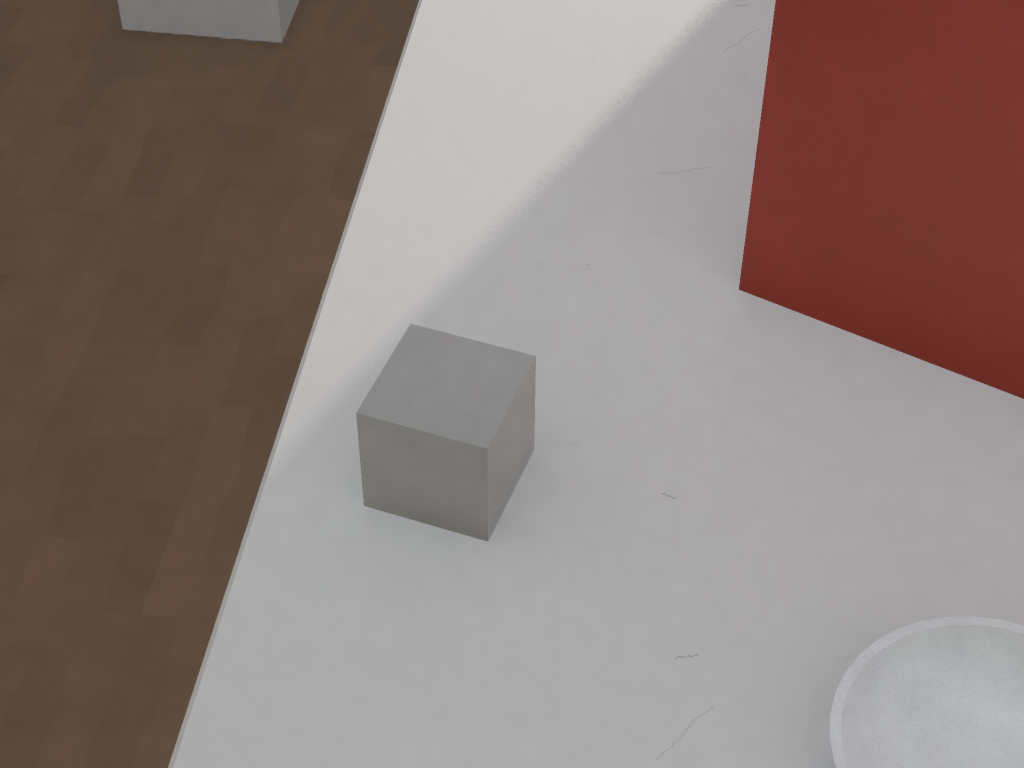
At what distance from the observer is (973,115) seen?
1.738ft

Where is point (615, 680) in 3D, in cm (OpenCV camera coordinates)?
(3.0, 8.6, 50.5)

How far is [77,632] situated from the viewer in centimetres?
151.8

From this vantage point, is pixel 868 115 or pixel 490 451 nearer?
pixel 490 451

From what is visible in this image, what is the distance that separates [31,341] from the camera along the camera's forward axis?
178.0cm

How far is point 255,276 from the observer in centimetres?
185.4

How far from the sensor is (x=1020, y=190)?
537 millimetres

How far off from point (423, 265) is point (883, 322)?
16.6 cm

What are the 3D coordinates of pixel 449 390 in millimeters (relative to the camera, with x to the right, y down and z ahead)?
(-19, 2, 529)

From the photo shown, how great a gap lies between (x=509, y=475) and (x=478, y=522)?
0.064 feet

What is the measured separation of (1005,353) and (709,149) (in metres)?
0.160

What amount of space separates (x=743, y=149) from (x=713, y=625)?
9.30 inches

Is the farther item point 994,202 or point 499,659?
point 994,202

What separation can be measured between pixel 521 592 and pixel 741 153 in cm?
23.6

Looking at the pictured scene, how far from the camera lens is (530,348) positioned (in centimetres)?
60.4

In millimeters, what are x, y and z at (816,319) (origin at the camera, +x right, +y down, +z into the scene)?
(108, -23, 615)

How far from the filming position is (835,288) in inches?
23.69

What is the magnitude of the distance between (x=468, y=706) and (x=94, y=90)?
5.668 feet

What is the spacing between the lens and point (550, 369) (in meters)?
0.597

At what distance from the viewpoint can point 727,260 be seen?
2.093 ft
